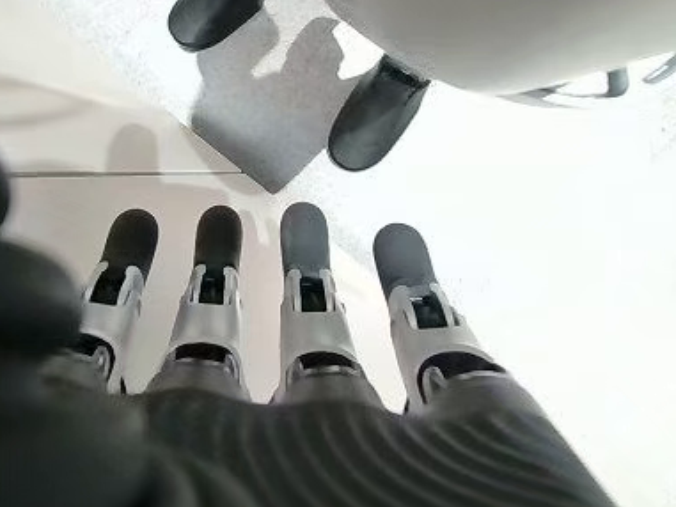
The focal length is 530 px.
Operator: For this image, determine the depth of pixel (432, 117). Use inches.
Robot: 22.4 inches
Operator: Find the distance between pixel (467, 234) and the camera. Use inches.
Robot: 23.0 inches
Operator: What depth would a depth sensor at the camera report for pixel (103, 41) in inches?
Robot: 21.4 inches
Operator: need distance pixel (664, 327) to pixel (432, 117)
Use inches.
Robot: 11.7 inches
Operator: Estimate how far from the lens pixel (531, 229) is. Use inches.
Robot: 22.9 inches
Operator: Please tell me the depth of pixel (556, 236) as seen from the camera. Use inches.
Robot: 22.9 inches
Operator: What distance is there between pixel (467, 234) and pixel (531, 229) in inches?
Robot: 2.3 inches
